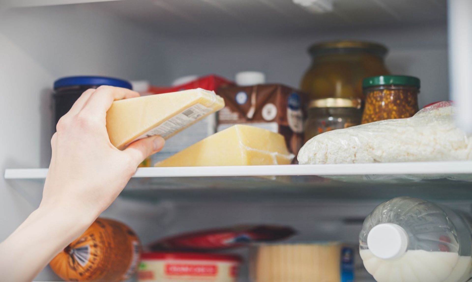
### Please compute the straight-line distance between the red package at [224, 238] and the plastic wrapped cheese at [158, 114].
265 mm.

### how long the wedge of hard cheese at [234, 149] in real life
138 mm.

### Looking at this photo, is the jar of preserves at [342, 68] or the wedge of hard cheese at [234, 149] farther from where the picture was taken?
The jar of preserves.

